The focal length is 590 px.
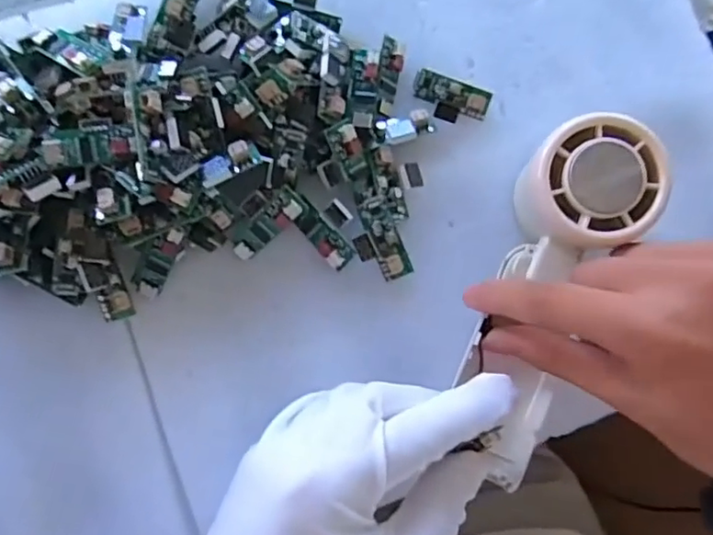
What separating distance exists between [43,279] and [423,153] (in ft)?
0.59

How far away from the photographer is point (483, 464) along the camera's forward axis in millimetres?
237

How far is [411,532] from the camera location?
8.52 inches

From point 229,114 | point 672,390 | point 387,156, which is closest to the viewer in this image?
point 672,390

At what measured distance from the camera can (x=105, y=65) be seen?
247 millimetres

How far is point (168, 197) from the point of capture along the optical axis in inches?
9.57

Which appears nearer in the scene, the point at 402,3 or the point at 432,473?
the point at 432,473

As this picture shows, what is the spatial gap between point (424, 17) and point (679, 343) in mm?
202

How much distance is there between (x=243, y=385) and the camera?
0.28 m

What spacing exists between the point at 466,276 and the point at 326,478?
12.6cm

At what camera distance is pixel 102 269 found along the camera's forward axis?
26.2cm

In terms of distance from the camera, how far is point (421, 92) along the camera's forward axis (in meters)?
0.29

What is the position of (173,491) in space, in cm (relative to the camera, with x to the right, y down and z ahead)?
(-8.1, 9.9, 26.4)

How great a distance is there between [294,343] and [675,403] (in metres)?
0.16

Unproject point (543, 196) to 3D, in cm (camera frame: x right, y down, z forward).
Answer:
(7.8, -3.0, 24.6)

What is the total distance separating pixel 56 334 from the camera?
26.7 centimetres

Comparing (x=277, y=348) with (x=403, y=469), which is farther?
(x=277, y=348)

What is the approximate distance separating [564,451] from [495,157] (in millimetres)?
444

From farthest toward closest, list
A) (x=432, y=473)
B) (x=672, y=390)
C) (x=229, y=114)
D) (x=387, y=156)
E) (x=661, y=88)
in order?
(x=661, y=88)
(x=387, y=156)
(x=229, y=114)
(x=432, y=473)
(x=672, y=390)

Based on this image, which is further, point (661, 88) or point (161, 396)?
point (661, 88)

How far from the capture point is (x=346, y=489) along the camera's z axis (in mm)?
202

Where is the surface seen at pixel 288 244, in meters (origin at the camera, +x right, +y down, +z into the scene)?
(-0.031, -0.010, 0.277)

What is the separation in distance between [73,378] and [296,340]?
100mm
